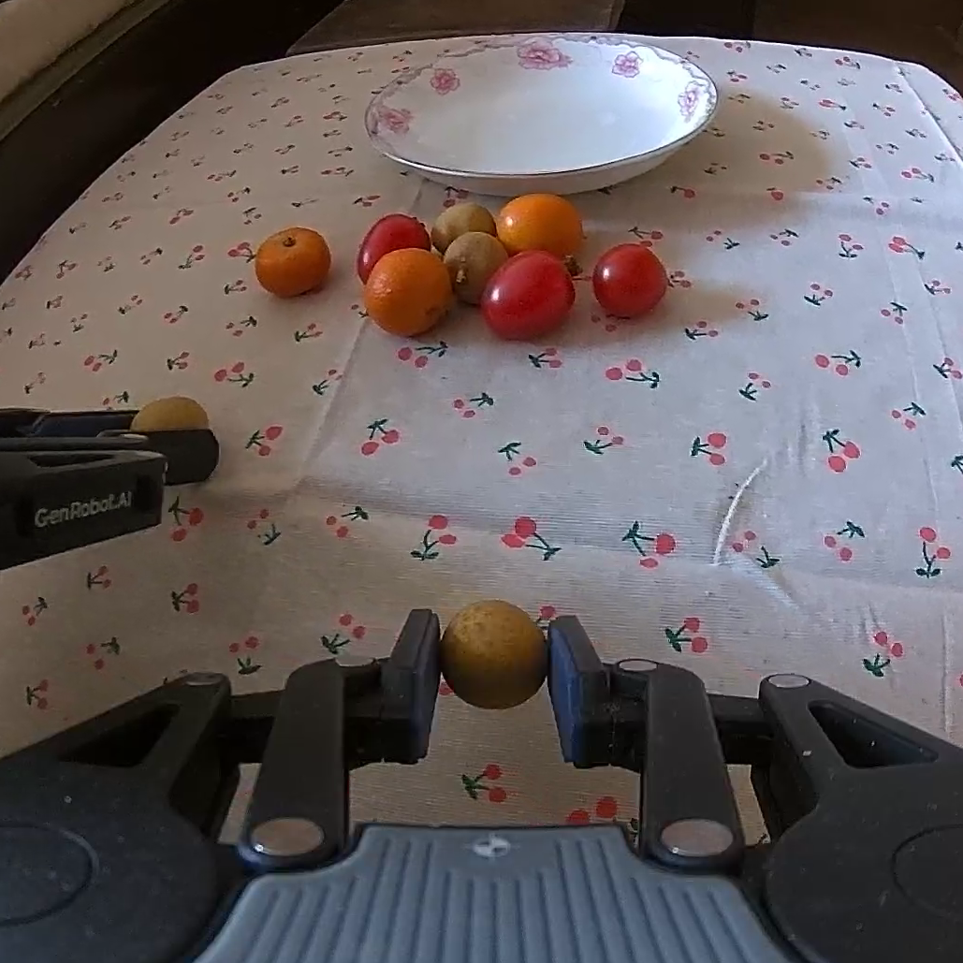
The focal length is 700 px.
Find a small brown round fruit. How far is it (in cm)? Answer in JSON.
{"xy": [475, 255], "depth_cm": 26.8}
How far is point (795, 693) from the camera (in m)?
0.086
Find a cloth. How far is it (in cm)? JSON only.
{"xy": [855, 462], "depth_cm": 21.5}
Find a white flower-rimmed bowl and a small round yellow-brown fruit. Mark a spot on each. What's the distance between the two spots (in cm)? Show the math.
White flower-rimmed bowl: at (517, 111), depth ≈ 37.0 cm
Small round yellow-brown fruit: at (491, 644), depth ≈ 12.6 cm
Gap in the image plane ≈ 24.2 cm
Depth gap = 37.0 - 12.6 = 24.4 cm
Straight-line distance = sqrt(gap in the image plane^2 + depth gap^2) = sqrt(24.2^2 + 24.4^2) = 34.4 cm
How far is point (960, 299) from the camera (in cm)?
24.9
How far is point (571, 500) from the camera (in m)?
0.222
